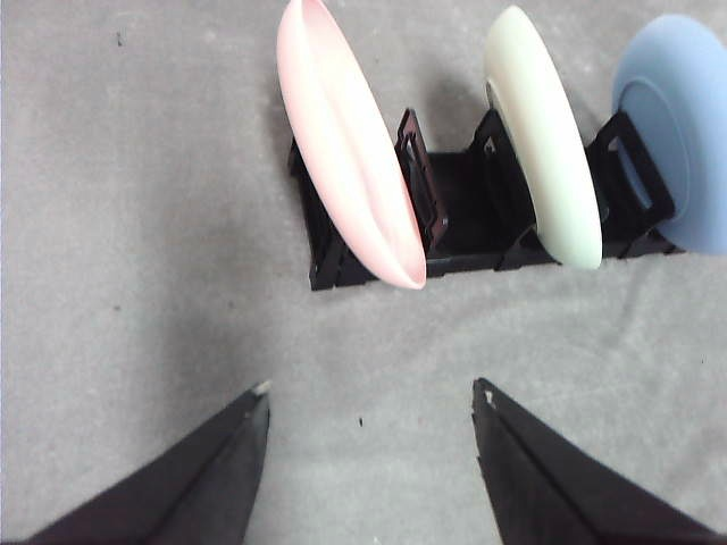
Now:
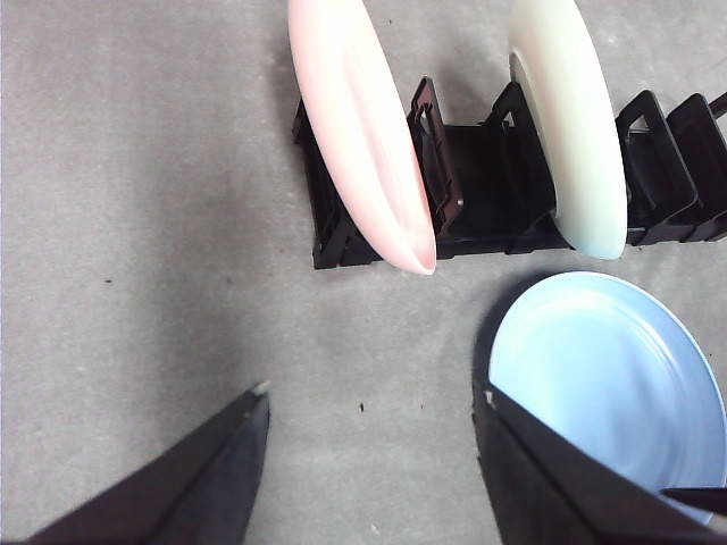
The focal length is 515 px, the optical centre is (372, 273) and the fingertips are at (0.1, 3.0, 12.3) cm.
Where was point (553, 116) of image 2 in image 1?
[526, 138]
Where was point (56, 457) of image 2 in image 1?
[68, 476]
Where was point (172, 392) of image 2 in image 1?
[178, 411]
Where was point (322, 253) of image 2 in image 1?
[317, 275]
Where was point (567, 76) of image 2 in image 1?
[535, 100]
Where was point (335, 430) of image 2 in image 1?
[335, 445]
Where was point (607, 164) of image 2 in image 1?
[578, 180]
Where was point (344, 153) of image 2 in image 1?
[331, 176]
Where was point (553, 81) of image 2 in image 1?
[523, 105]
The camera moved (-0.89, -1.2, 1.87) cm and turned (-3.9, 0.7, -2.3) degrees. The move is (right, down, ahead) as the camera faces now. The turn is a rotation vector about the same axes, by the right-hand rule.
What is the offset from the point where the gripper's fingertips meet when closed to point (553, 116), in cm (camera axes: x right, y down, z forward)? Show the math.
Match in image 1: (526, 138)
Lens distortion: small
With the camera's turn undone = (526, 138) rotated by (3.9, -0.7, 2.3) degrees = (528, 107)
Disparity in x = 528 - 553 = -25 px
Pixels from centre = 528 - 372 = 156 px
Depth = (focal length * move right - pixels from centre * move ahead) / disparity = (515 * (-0.89) - 156 * 1.87) / (-25) = (-458.35 - 291.72) / (-25) = -750.07 / (-25) = 30.0 cm
Right of the camera = (x - centre x) * depth / focal length = (553 - 372) * 30.0 / 515 = 10.5 cm
Down from the camera = (y - centre y) * depth / focal length = (116 - 273) * 30.0 / 515 = -9.1 cm
Offset = (right, down, depth) - fingertips = (10.5, -9.1, 30.0) - (0.1, 3.0, 12.3) = (10.4, -12.1, 17.7) cm
Would the fingertips close on that exact spot? no
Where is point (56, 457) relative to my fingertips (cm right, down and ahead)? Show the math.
Match in image 1: (68, 476)
Lens distortion: small
With the camera's turn undone = (68, 476) rotated by (3.9, -0.7, 2.3) degrees = (60, 426)
Disparity in y = 426 - 457 = -31 px
Pixels from centre = 426 - 273 = 153 px
Depth = (focal length * move down - pixels from centre * move ahead) / disparity = (515 * (-1.2) - 153 * 1.87) / (-31) = (-618 - 286.11) / (-31) = -904.11 / (-31) = 29.2 cm
Right of the camera = (x - centre x) * depth / focal length = (56 - 372) * 29.2 / 515 = -17.9 cm
Down from the camera = (y - centre y) * depth / focal length = (457 - 273) * 29.2 / 515 = 10.4 cm
Offset = (right, down, depth) - fingertips = (-17.9, 10.4, 29.2) - (0.1, 3.0, 12.3) = (-18.0, 7.4, 16.9) cm
Would the fingertips close on that exact spot? no
